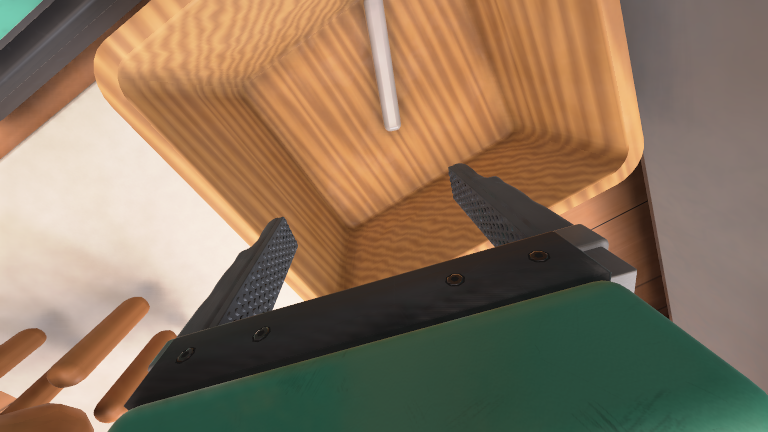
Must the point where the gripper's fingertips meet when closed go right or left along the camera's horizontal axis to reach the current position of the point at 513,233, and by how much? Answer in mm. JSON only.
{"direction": "right", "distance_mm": 57}

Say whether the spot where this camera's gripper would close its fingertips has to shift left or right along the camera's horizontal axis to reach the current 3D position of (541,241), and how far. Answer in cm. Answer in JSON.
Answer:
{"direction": "right", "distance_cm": 5.0}

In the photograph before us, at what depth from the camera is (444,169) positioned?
555 mm

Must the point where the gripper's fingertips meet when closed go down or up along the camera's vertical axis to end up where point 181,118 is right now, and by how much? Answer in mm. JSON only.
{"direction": "up", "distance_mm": 108}

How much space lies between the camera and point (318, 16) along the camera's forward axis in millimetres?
407

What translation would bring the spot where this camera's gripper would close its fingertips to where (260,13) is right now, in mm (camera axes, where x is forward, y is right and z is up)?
(135, -133, 228)

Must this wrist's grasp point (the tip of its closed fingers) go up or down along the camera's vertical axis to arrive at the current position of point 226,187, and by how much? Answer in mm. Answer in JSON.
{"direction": "up", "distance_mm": 29}

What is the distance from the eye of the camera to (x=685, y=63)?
29.2cm

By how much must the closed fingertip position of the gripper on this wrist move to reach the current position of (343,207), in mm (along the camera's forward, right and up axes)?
(386, -74, 12)

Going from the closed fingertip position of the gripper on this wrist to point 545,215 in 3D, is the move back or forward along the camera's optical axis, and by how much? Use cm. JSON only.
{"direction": "back", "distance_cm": 8.6}

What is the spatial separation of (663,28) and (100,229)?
92.8cm

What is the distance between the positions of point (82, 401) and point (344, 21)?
1.145m

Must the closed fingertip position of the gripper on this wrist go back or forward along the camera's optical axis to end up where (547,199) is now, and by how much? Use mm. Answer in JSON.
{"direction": "forward", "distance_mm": 193}

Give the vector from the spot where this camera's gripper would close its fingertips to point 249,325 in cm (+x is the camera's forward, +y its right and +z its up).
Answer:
(-11.1, -2.7, -3.5)

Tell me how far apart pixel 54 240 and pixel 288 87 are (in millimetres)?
572

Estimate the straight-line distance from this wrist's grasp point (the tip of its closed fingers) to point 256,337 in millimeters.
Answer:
124

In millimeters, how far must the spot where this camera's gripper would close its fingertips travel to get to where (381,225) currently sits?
360

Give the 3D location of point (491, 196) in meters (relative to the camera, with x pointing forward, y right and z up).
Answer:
(0.125, 0.048, 0.009)

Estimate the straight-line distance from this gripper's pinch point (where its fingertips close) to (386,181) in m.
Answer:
0.376

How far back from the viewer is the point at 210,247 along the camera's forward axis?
592 mm
